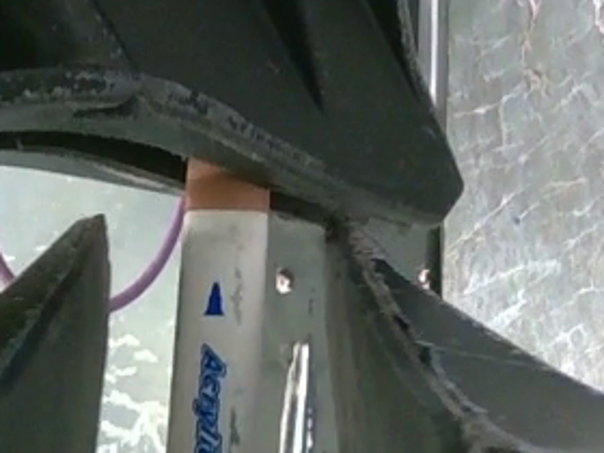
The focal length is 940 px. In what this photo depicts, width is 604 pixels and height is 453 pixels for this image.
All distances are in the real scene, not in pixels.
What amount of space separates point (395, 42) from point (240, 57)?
0.038m

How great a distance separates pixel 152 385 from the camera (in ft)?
1.608

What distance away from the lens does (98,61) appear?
9.6 centimetres

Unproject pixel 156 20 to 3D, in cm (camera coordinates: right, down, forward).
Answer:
(-1.7, -2.5, 10.8)

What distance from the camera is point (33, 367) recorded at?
0.087 meters

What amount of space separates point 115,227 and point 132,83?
1.546ft

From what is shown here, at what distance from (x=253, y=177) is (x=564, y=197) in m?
0.242

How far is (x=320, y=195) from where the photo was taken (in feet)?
0.455

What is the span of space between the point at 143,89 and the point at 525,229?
0.910 feet

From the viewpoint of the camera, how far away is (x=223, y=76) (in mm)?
118

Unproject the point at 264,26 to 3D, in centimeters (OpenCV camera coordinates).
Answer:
(-0.5, -2.8, 12.7)

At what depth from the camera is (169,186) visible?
0.147 metres

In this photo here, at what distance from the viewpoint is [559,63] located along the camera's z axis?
0.368 meters

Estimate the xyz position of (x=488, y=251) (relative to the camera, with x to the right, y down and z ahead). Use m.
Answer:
(0.071, 0.009, 0.369)

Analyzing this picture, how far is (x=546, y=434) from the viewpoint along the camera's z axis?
7.0 centimetres

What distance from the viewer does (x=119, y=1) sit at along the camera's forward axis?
0.340 feet
